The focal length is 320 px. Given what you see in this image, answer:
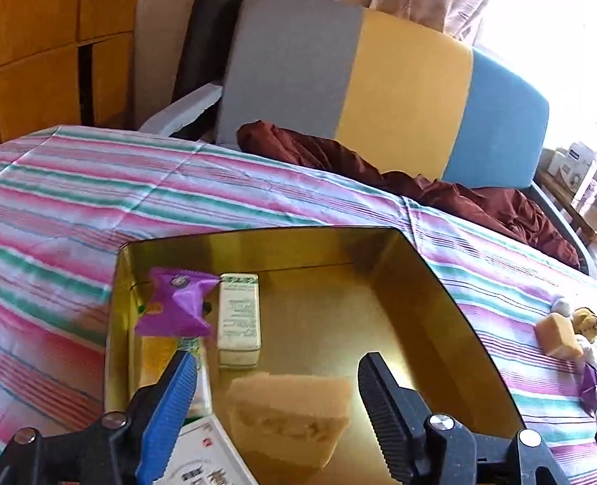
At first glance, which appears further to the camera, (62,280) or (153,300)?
(62,280)

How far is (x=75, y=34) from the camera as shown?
683mm

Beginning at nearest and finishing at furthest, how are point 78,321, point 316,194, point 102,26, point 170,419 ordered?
point 170,419 → point 78,321 → point 316,194 → point 102,26

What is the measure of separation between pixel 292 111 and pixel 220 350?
87.7 centimetres

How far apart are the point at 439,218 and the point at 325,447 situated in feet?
1.357

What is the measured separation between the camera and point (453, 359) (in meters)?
0.259

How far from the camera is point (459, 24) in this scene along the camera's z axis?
854mm

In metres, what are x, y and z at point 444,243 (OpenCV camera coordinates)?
(0.215, -0.002, 0.440)

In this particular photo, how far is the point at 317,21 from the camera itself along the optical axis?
829 mm

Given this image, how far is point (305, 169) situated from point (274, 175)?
61 mm

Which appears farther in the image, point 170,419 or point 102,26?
point 102,26

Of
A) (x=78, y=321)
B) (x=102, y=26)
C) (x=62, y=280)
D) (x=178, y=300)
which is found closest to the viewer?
(x=178, y=300)

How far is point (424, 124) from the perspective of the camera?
0.919 metres

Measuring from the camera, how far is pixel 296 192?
0.451m

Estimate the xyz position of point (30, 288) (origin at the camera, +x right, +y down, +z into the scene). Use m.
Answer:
(-0.263, 0.040, 0.235)

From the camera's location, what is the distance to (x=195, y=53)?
36.37 inches

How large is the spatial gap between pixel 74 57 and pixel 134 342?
3.418ft

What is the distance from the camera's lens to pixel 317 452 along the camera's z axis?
169 mm

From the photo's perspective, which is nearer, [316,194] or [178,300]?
[178,300]

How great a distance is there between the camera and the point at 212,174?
0.449m

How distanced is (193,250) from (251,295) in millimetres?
68

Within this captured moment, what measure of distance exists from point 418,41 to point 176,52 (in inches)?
36.18

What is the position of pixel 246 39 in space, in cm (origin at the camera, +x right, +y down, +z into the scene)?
(-15.0, -64.5, 86.1)
